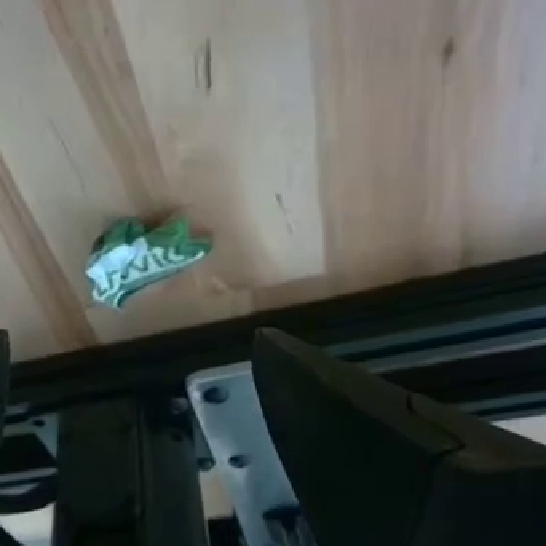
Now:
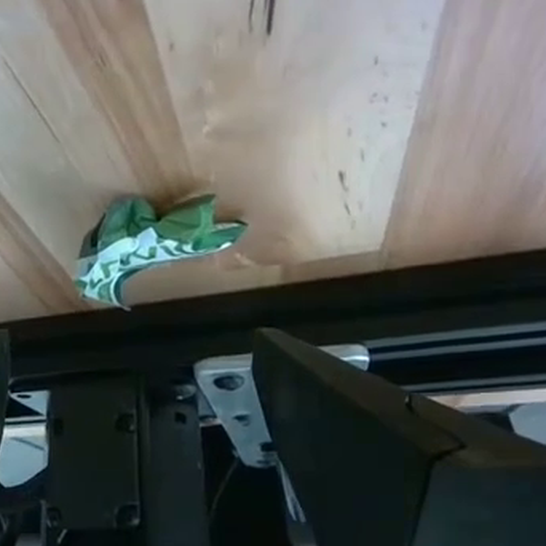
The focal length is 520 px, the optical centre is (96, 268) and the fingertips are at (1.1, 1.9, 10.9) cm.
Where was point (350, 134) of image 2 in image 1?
[277, 163]
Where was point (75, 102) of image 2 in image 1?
[89, 138]
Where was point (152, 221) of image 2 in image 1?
[143, 233]
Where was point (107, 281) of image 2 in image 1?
[111, 293]
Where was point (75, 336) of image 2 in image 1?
[83, 364]
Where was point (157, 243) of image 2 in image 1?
[148, 251]
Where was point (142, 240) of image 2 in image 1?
[137, 248]
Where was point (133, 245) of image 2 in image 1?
[129, 252]
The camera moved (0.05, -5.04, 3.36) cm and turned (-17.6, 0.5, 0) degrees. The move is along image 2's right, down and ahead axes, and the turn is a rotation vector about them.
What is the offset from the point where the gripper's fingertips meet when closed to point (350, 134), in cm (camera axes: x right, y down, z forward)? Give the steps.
Same point in image 1: (277, 163)
Lens distortion: small
With the camera's turn undone = (277, 163) rotated by (17.6, -0.5, 0) degrees = (293, -20)
Parallax in y = -20 − 134 = -154 px
Pixels from centre = -20 − 268 = -288 px
Depth = (focal length × move down − pixels from centre × move ahead) / parallax = (520 × (-5.04) − (-288) × 3.36) / (-154) = (-2620.8 − (-967.68)) / (-154) = -1653.12 / (-154) = 10.7 cm
Right of the camera = (x − centre x) × depth / focal length = (350 − 96) × 10.7 / 520 = 5.2 cm
Down from the camera = (y − centre y) × depth / focal length = (134 − 268) × 10.7 / 520 = -2.8 cm
From the fingertips = (right, down, depth) − fingertips = (5.2, -2.8, 10.7) − (1.1, 1.9, 10.9) = (4.1, -4.7, -0.2) cm
Would closing now pinch that exact spot? no
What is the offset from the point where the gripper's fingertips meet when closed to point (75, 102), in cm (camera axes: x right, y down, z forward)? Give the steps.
Same point in image 1: (89, 138)
Lens distortion: small
With the camera's turn undone = (89, 138) rotated by (17.6, -0.5, 0) degrees = (83, -52)
Parallax in y = -52 − 102 = -154 px
Pixels from centre = -52 − 268 = -320 px
Depth = (focal length × move down − pixels from centre × move ahead) / parallax = (520 × (-5.04) − (-320) × 3.36) / (-154) = (-2620.8 − (-1075.2)) / (-154) = -1545.6 / (-154) = 10.0 cm
Right of the camera = (x − centre x) × depth / focal length = (75 − 96) × 10.0 / 520 = -0.4 cm
Down from the camera = (y − centre y) × depth / focal length = (102 − 268) × 10.0 / 520 = -3.2 cm
From the fingertips = (right, down, depth) − fingertips = (-0.4, -3.2, 10.0) − (1.1, 1.9, 10.9) = (-1.5, -5.1, -0.9) cm
Would closing now pinch that exact spot? no
